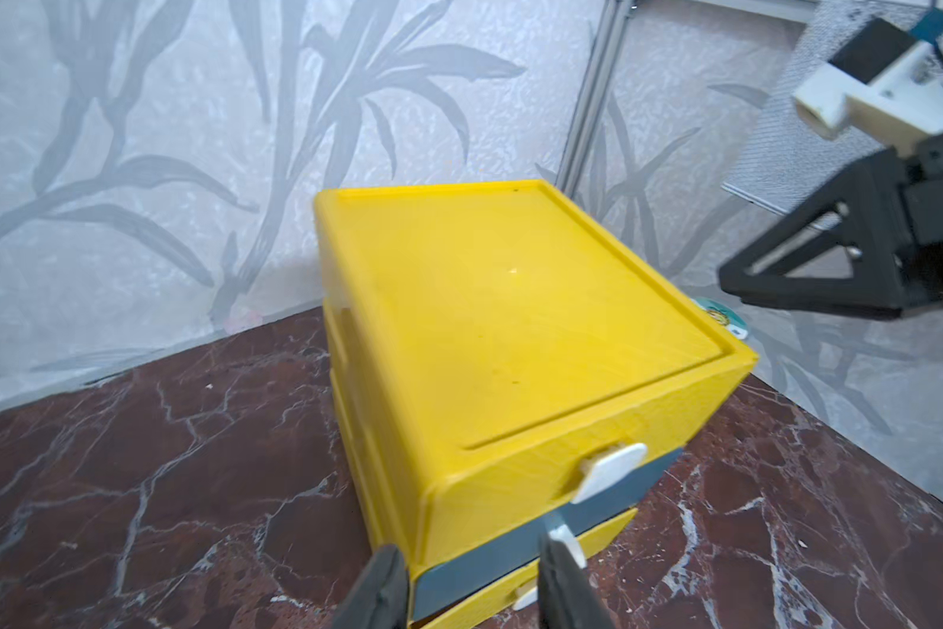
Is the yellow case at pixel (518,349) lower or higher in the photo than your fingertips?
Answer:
higher
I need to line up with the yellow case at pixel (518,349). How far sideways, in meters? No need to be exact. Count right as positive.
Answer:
0.02
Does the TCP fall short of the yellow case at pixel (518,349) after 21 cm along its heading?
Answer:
no
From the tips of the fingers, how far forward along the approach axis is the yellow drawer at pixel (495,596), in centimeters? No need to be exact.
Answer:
10
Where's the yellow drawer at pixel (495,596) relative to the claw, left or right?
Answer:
right
